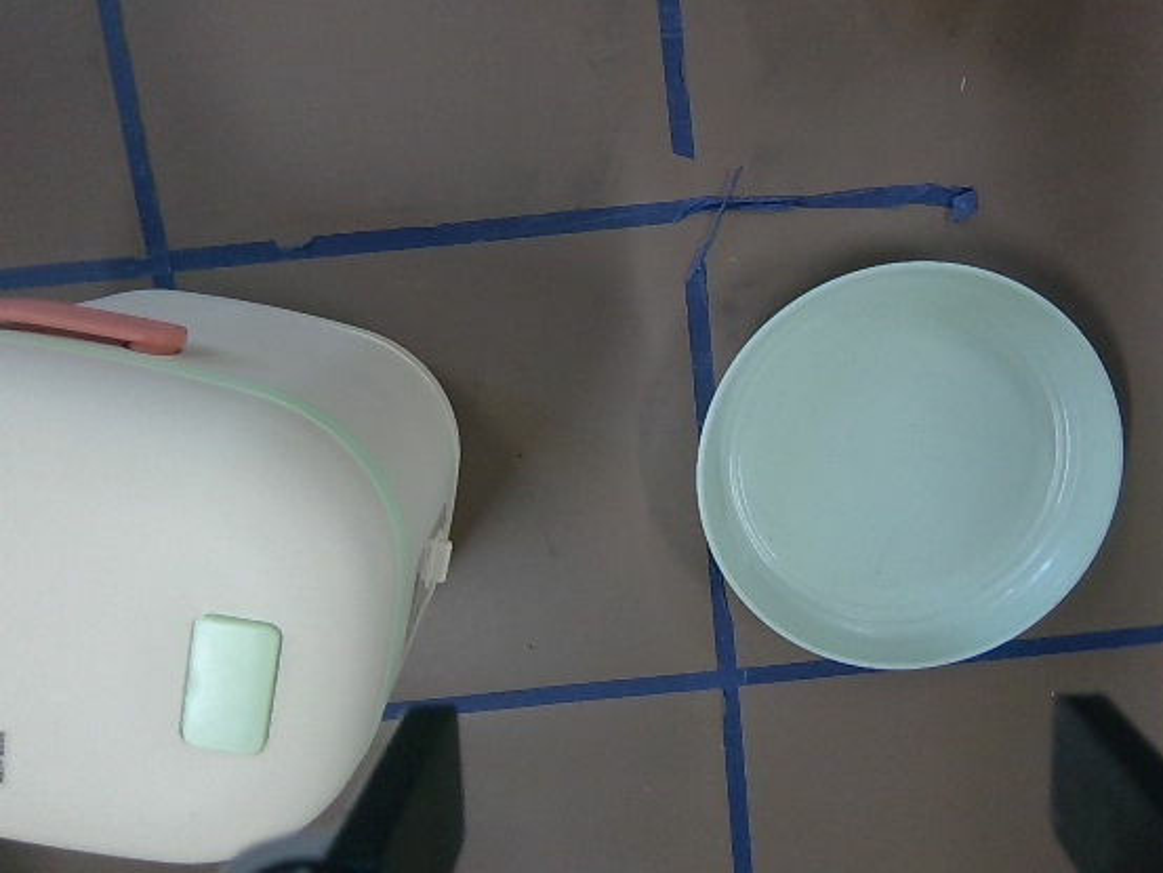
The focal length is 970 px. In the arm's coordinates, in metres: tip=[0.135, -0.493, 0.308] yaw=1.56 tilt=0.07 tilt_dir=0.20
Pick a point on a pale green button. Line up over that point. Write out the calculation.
Pale green button: at (236, 653)
Going straight down, the gripper lands at: (695, 386)
Gap right in the image ≈ -0.145 m
Gap up in the image ≈ -0.045 m
Image right, in the arm's axes = (cos(yaw), sin(yaw)) = (cos(1.56), sin(1.56)) = (0.011, 1.000)
Image up, in the arm's axes = (-sin(yaw), cos(yaw)) = (-1.000, 0.011)
Move = gap right × image right + gap up × image up = -0.145 × (0.011, 1.000) + (-0.045) × (-1.000, 0.011) = (0.043, -0.145) m
Goal = tip + move = (0.135, -0.493) + (0.043, -0.145) = (0.178, -0.638) m
Length of the move = √(0.043² + (-0.145)²) = 0.151 m
Lined up already (within 0.02 m)? 0.151 ≥ 0.02, so no
